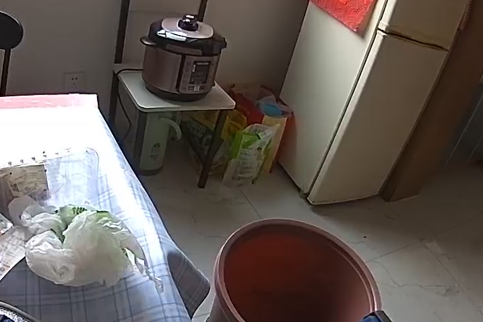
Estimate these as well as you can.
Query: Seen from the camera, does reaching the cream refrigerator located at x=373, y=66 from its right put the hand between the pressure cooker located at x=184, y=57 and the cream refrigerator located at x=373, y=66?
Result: no
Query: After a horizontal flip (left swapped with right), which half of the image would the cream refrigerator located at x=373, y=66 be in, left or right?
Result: left
